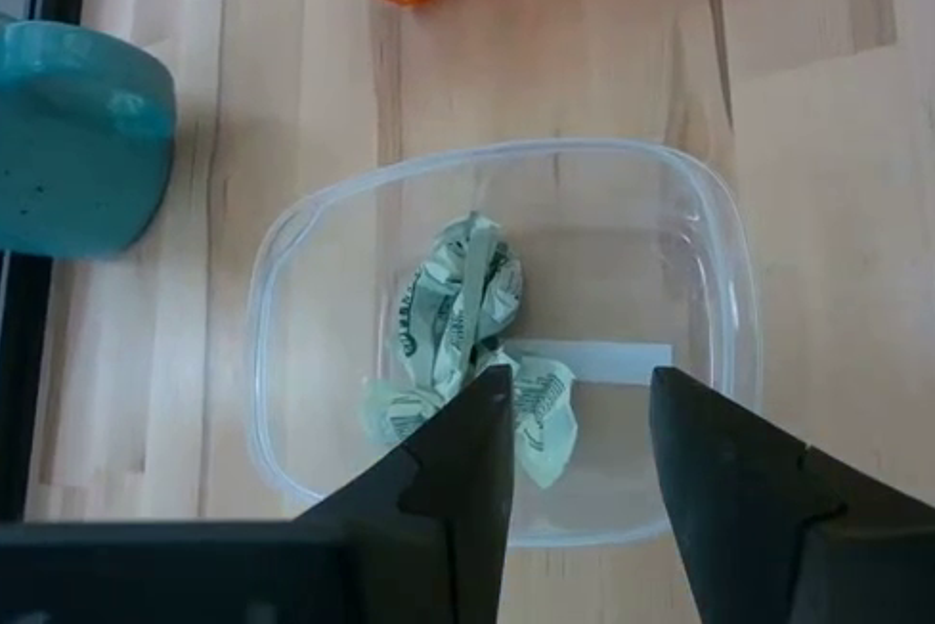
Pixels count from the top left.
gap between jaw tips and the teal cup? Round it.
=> 0.25 m
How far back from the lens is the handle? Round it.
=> 0.23 m
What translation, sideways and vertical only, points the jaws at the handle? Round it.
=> Left by 0.18 m, up by 0.06 m
